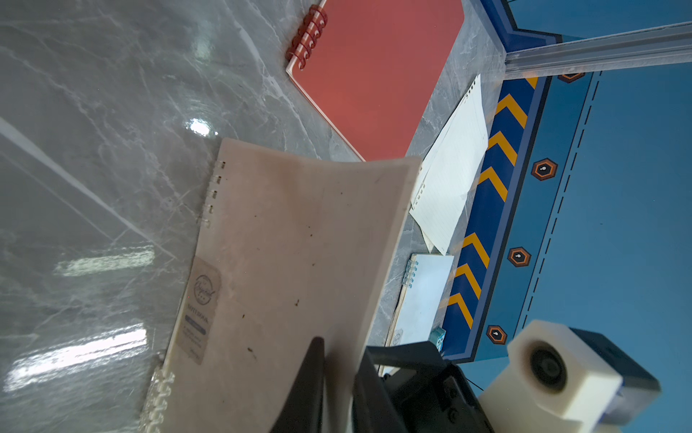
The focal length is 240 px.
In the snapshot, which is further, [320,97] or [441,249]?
[441,249]

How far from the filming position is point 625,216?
461 millimetres

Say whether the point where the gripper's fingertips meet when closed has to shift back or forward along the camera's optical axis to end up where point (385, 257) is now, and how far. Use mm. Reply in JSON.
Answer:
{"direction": "back", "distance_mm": 18}

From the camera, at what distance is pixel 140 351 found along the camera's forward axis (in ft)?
0.534

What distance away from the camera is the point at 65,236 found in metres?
0.127

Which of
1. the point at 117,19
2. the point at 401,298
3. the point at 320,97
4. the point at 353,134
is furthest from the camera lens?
the point at 401,298

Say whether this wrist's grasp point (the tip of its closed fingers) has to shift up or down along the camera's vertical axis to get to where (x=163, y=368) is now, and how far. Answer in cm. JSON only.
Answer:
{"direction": "down", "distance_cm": 5.5}

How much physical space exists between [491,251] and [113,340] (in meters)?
0.713

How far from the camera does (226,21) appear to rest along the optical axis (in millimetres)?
155

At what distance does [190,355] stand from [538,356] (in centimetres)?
21.8

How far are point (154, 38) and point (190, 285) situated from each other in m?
0.144

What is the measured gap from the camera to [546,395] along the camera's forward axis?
5.06 inches

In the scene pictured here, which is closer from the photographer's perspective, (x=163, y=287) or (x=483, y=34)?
(x=163, y=287)

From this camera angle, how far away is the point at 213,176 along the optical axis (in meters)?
0.168

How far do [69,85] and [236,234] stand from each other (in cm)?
10.3

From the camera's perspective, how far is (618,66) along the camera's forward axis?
1.521 feet

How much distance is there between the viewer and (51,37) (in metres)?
0.110

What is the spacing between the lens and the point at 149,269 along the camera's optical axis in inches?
6.14

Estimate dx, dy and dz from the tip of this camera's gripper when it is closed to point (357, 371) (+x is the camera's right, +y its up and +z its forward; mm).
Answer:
(6, 3, -18)

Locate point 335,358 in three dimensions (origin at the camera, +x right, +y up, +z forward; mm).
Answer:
(-1, -48, 85)

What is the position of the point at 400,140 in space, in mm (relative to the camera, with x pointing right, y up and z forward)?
(79, 86, 310)

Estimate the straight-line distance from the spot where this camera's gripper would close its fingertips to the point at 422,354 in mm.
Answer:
115

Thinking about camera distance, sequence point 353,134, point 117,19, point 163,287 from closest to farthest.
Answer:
point 117,19
point 163,287
point 353,134

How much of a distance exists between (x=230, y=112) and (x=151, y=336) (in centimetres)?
15.4

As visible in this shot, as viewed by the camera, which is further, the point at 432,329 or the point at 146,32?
the point at 432,329

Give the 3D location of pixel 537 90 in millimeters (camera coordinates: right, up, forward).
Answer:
(457, 262, 553)

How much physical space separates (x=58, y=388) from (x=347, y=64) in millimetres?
293
